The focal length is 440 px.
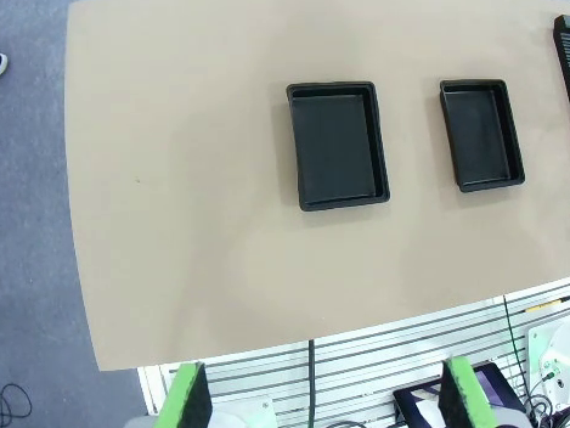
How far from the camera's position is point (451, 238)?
691mm

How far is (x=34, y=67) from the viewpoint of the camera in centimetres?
142.0

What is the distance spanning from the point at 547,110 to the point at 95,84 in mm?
810

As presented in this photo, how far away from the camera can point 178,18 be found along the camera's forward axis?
642 mm

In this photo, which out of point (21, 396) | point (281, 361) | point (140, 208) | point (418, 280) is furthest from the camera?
point (21, 396)

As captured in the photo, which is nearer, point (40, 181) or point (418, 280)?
point (418, 280)

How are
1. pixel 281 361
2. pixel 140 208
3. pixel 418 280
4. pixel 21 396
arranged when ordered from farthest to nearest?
pixel 21 396 → pixel 281 361 → pixel 418 280 → pixel 140 208

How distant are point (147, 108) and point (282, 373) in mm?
519

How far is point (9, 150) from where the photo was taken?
1407mm

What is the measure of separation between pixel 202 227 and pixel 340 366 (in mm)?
387

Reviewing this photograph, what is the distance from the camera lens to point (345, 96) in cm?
67.2

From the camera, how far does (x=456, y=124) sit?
0.70 meters

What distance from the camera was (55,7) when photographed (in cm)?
142.5

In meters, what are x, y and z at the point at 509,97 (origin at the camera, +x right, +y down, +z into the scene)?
(0.411, -0.221, 0.717)

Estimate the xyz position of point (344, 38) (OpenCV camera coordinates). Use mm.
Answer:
(93, -290, 677)

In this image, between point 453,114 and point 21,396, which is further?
point 21,396

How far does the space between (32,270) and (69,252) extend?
0.17 m

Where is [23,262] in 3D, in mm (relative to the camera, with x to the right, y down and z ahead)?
(-967, 163, 1409)

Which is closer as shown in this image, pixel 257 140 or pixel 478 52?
pixel 257 140

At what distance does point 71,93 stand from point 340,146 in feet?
1.43

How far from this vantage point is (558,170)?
72.8 cm

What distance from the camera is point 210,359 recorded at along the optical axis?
760 millimetres

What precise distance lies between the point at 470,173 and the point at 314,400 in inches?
19.37
